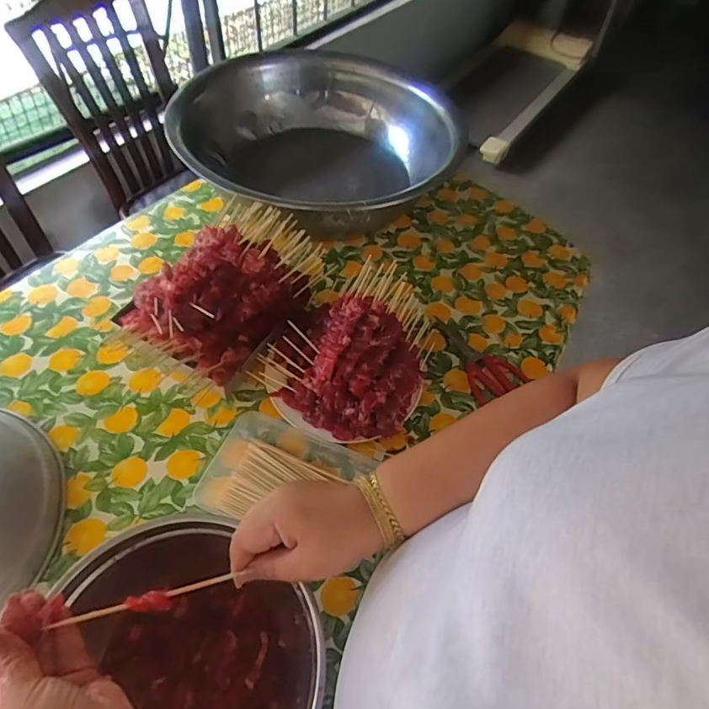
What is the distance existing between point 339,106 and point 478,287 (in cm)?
58.9

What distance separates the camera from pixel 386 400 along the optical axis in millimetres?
733

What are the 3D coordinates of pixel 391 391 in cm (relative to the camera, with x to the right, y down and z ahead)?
(5.7, 5.6, 74.2)

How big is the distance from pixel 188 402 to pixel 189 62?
153.0 cm

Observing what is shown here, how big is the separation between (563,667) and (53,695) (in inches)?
12.23

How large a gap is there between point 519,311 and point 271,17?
180.9cm

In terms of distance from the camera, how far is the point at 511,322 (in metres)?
0.94

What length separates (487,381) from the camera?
83.4cm

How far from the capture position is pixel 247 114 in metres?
1.19

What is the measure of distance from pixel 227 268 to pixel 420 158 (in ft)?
2.18

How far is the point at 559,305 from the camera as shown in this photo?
97.8 centimetres

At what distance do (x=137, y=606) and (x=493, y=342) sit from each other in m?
0.71

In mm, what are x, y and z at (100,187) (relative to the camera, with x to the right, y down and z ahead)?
(-784, -516, 1503)

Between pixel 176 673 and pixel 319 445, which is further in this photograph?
pixel 319 445

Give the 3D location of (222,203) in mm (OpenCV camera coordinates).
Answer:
(-293, -336, 1081)

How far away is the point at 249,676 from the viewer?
52.4 cm

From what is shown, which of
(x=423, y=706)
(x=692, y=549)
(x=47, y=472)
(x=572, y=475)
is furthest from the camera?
(x=47, y=472)

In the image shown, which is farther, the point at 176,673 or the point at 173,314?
the point at 173,314

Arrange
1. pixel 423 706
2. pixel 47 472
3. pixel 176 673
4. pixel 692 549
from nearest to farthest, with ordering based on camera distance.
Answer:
pixel 692 549
pixel 423 706
pixel 176 673
pixel 47 472

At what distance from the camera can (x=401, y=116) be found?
117.8 cm

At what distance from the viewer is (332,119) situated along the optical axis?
1.26 metres

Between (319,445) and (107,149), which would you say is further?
(107,149)

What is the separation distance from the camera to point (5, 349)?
807 mm
